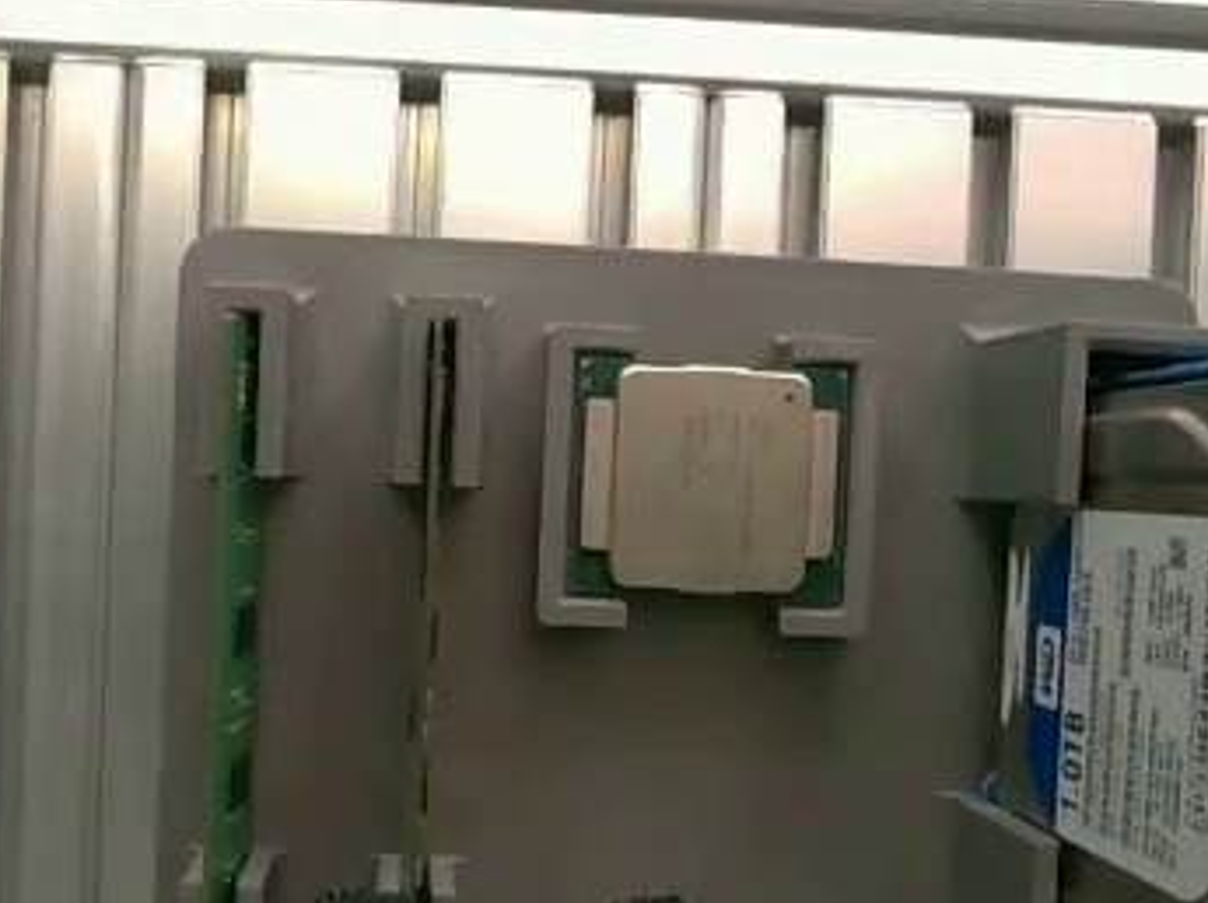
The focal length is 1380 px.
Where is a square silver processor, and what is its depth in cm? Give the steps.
Position in the image: (716, 439)
Opposite edges: (712, 369), (712, 593)
Span in pixels = 593 − 369 = 224 px
Real span ≈ 4.3 cm
Depth = focal length × real span ÷ span in pixels = 1380 × 4.3 ÷ 224 = 26.5 cm
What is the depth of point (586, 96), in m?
0.284
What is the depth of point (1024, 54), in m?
0.287
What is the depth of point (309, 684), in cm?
27.6
